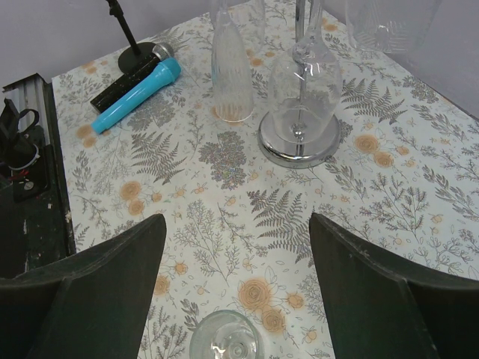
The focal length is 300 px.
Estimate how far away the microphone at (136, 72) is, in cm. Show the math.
True size: about 23.3 cm
Edges: (93, 107), (170, 45)
Size in pixels = sqrt((170 - 93)^2 + (107 - 45)^2) = 99 px
Distance from the camera = focal length * true size / size in pixels = 300 * 23.3 / 99 = 70.6 cm
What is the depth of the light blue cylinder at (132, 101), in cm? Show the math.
True size: about 23.0 cm
Edges: (97, 132), (177, 63)
Size in pixels = sqrt((177 - 97)^2 + (132 - 63)^2) = 106 px
Distance from the camera = focal length * true size / size in pixels = 300 * 23.0 / 106 = 65.1 cm
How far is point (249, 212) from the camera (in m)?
0.47
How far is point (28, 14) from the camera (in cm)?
67.8
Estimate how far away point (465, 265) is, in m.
0.38
